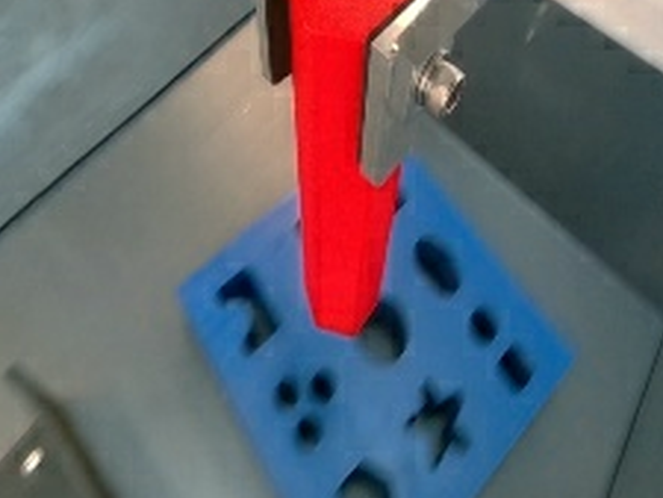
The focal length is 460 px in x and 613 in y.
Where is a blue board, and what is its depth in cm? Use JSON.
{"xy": [375, 446], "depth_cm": 33.0}
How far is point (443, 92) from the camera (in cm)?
11.4
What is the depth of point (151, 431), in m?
0.377
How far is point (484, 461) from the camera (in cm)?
32.7
